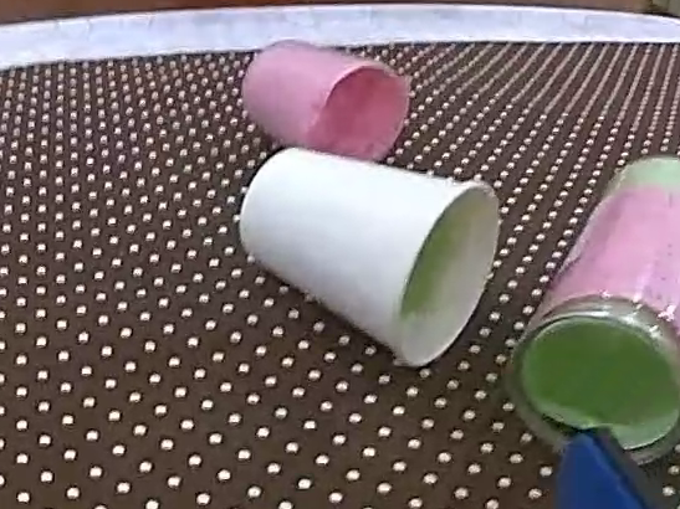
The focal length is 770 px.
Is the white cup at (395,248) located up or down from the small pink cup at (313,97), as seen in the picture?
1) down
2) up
1) down
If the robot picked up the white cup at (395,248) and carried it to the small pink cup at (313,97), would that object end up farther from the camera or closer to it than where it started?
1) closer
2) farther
2) farther
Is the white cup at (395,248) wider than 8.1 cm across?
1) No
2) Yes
1) No
